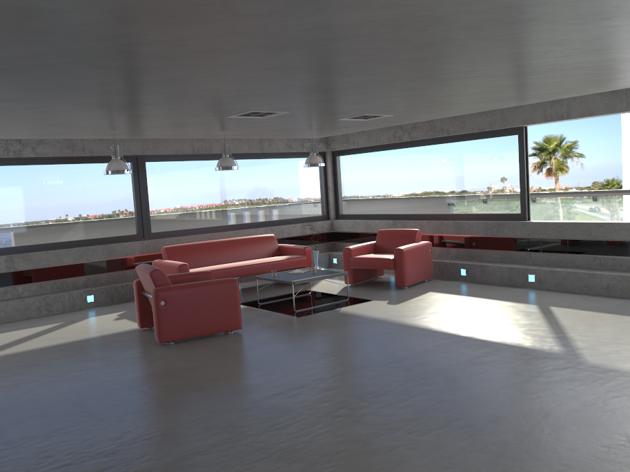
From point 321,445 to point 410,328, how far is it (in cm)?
328

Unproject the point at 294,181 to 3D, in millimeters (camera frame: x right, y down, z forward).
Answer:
(-421, -1147, 12880)

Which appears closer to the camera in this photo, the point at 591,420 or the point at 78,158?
the point at 591,420

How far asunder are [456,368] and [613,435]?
1713 mm

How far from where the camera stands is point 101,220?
34.1 ft

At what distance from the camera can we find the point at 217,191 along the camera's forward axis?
11.8 meters

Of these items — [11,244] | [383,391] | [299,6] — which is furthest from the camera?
[11,244]

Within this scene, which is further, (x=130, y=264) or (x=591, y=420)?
(x=130, y=264)

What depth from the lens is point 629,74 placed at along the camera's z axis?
613cm

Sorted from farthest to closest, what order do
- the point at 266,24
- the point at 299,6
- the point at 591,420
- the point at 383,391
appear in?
1. the point at 383,391
2. the point at 591,420
3. the point at 266,24
4. the point at 299,6

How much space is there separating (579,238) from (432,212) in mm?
2953

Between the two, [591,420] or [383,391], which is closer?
[591,420]

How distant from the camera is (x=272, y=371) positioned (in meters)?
5.80

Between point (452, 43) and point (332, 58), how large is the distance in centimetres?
86

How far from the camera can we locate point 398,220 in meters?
11.8

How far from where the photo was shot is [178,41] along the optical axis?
12.0 ft

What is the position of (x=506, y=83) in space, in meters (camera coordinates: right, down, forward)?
(1.94, -1.55, 6.21)

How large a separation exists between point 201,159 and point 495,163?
5.28 m

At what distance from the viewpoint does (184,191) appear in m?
11.3

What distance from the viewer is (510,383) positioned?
5.06 meters

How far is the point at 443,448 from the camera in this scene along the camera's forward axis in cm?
391

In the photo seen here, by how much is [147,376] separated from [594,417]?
392cm

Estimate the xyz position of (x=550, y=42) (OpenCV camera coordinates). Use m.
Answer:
(1.67, -1.38, 4.36)
